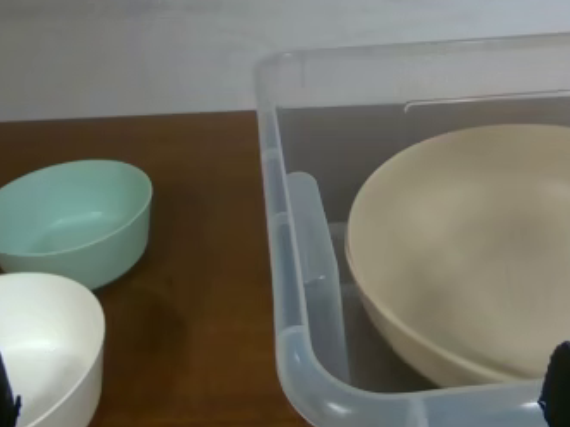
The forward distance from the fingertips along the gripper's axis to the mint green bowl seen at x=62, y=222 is 30.1 centimetres.
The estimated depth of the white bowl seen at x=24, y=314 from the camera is 31.5 centimetres.
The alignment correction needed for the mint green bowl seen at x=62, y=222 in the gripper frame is 17.2 centimetres to the left and 14.8 centimetres down.
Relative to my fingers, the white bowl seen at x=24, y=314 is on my left.
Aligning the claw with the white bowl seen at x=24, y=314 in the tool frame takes 14.7 centimetres to the left and 13.5 centimetres down.
